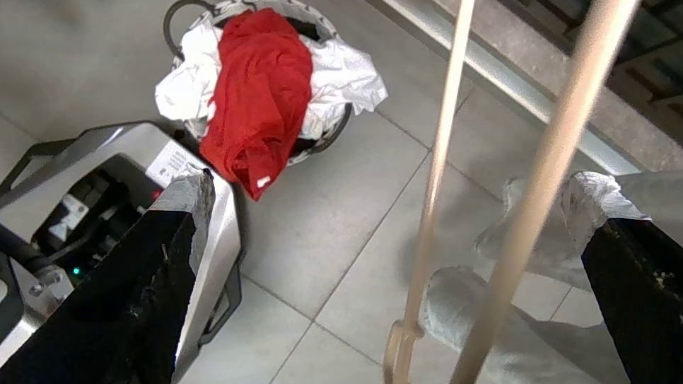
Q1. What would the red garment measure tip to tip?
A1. About 38.4 cm

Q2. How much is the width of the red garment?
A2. About 19.6 cm

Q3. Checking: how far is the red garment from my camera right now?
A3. About 95.8 cm

